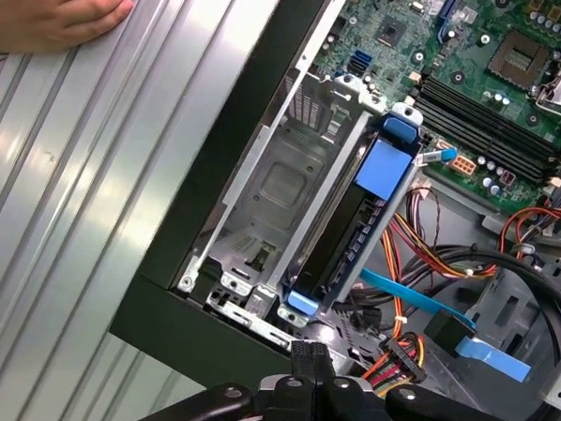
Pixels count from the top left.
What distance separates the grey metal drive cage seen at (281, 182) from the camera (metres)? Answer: approximately 0.351 m
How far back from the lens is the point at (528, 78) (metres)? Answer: approximately 0.319 m
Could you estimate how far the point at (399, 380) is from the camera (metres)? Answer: approximately 0.178 m
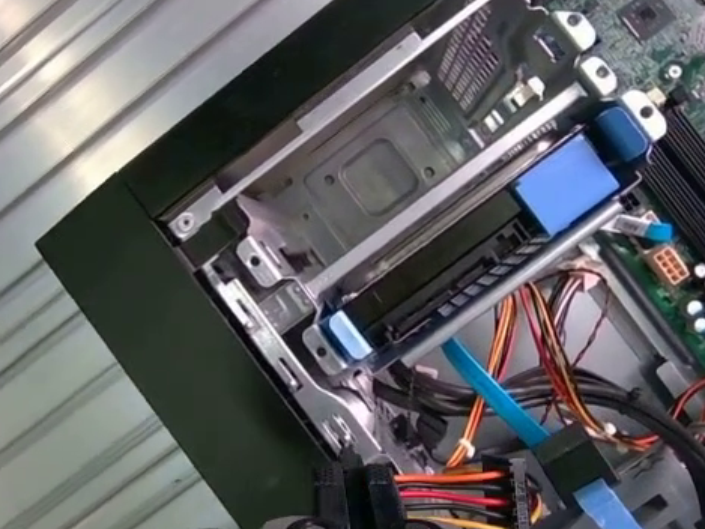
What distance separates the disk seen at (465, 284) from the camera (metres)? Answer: approximately 0.194 m
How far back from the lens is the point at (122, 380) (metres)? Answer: approximately 0.356 m
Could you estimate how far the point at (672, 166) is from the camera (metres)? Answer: approximately 0.317 m
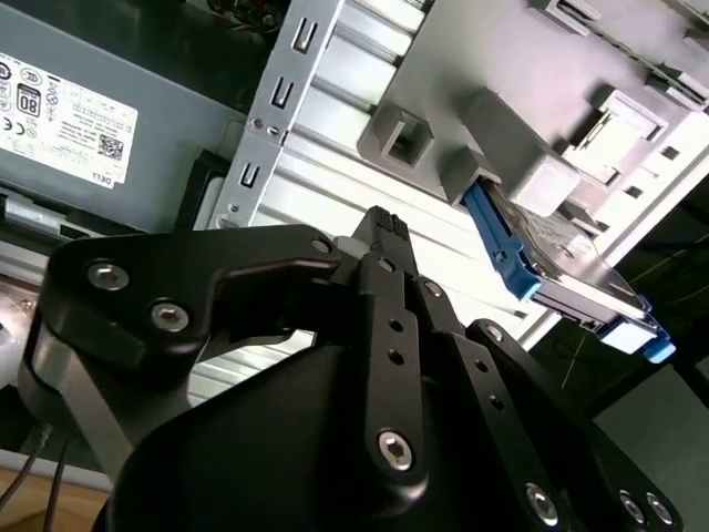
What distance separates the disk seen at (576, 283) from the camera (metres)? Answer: approximately 0.250 m
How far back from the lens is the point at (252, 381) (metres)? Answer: approximately 0.075 m
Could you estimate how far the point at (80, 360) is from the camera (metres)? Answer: approximately 0.069 m
